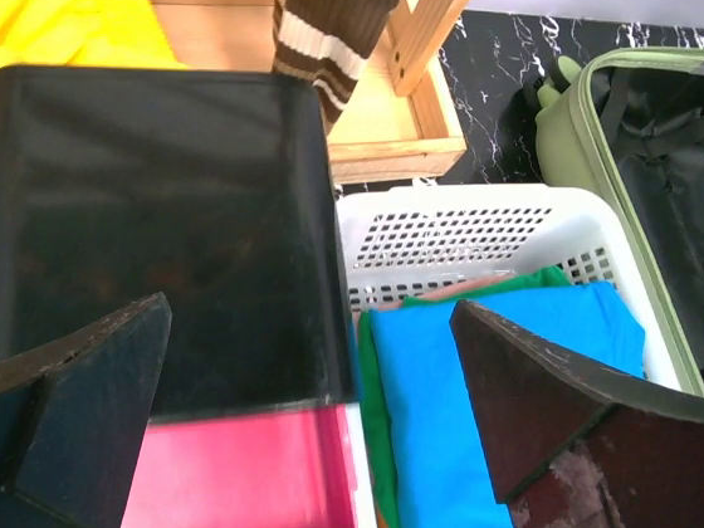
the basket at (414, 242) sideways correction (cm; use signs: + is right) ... 8.1
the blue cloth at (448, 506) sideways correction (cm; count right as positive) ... 8.3
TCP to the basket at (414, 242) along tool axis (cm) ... 19.4
